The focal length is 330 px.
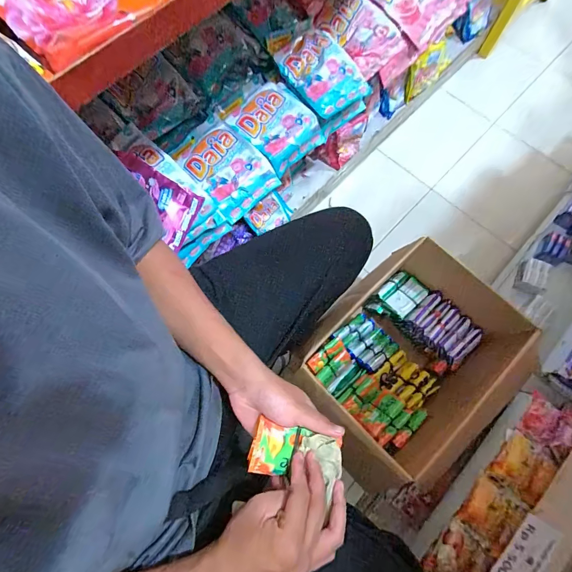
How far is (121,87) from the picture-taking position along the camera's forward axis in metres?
0.627

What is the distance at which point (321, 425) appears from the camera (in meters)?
0.361

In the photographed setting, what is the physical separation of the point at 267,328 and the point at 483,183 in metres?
1.255

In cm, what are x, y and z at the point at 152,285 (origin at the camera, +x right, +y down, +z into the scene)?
(-15.6, -0.1, 38.5)

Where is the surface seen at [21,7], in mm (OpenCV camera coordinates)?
(-251, -264, 311)

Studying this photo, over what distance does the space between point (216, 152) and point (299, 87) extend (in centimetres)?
23.7

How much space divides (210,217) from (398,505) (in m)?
0.797

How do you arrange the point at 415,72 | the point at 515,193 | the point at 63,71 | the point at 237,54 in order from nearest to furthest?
1. the point at 63,71
2. the point at 237,54
3. the point at 415,72
4. the point at 515,193

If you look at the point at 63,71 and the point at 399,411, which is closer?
the point at 63,71

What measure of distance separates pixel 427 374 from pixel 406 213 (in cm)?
65.5

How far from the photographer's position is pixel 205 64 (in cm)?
67.2

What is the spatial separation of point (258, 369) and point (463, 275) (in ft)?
1.588

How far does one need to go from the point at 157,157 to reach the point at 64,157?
39.7cm

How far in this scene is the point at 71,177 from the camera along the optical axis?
0.257 m

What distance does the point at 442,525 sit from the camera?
582 mm

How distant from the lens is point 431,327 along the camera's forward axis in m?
0.724

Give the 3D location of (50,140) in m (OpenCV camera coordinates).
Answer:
(-0.172, -0.106, 0.240)

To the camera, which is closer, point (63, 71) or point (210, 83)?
point (63, 71)

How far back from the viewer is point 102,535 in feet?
0.881

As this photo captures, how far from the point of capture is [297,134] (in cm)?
71.2

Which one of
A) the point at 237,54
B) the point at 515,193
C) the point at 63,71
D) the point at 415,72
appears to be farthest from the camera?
the point at 515,193

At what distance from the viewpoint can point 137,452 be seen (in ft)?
0.988

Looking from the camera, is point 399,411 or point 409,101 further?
point 409,101
